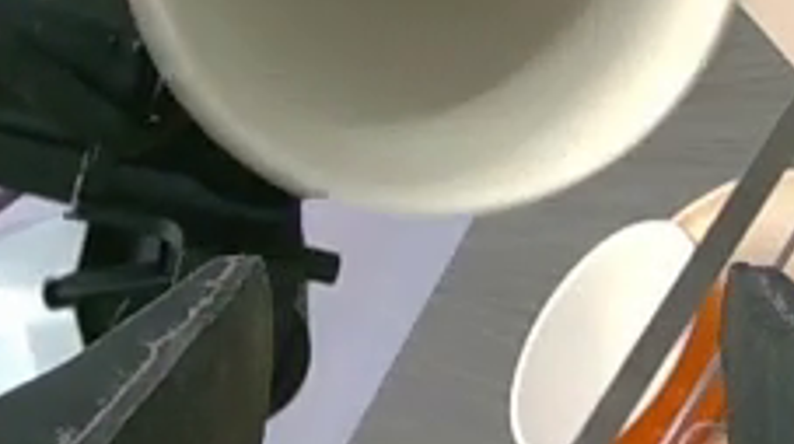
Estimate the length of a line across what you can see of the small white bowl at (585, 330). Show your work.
True span: about 11.6 cm
Edges: (516, 442), (655, 220)
Apparent span = sqrt((655 - 516)^2 + (442 - 220)^2) = 262 px
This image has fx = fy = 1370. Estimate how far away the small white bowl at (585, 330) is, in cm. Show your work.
Depth = focal length * true span / apparent span = 1370 * 11.6 / 262 = 60.7 cm
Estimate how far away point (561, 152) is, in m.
0.202
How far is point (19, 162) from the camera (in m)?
0.377
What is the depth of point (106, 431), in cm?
9.2
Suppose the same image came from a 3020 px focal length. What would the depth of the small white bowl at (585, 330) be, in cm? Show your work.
Depth = focal length * true span / apparent span = 3020 * 11.6 / 262 = 133.7 cm
